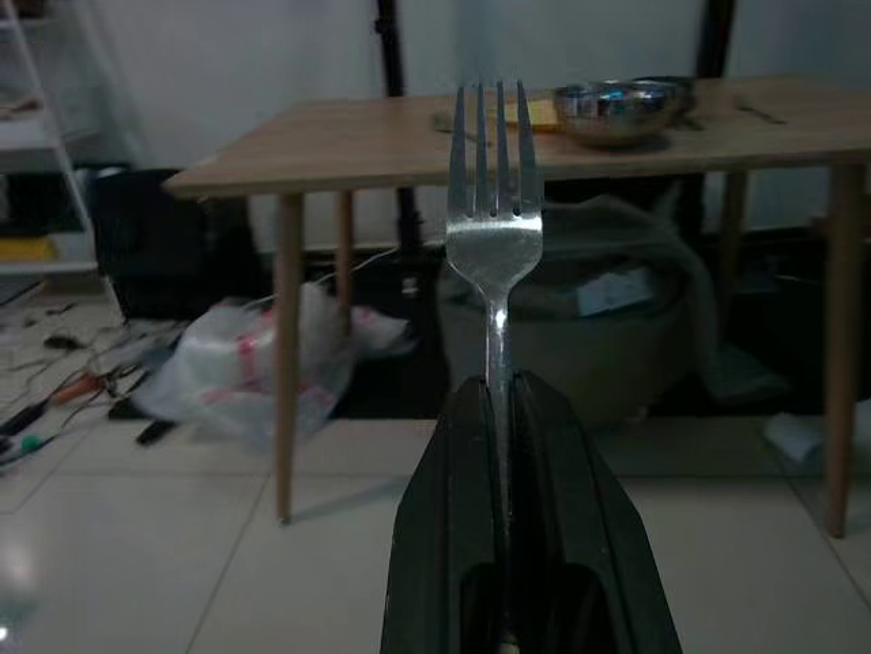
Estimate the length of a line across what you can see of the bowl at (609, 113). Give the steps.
Physical size ≈ 14.2 cm
Edge pixels: (557, 113), (675, 113)
Apparent size = 675 − 557 = 118 px
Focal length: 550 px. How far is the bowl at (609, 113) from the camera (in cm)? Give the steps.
Distance from the camera = focal length × physical size ÷ apparent size = 550 × 14.2 ÷ 118 = 66.2 cm
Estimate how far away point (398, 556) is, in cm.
7.0
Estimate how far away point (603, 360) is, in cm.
94.8
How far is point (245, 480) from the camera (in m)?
1.121
